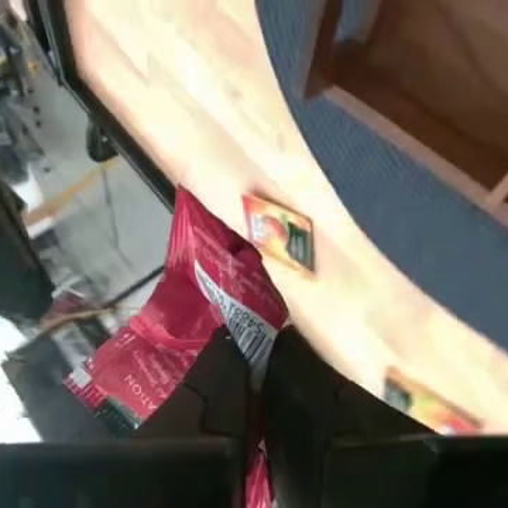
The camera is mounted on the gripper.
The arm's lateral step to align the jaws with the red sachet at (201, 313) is 10 mm to the left.
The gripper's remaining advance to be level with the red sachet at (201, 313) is 15 mm.
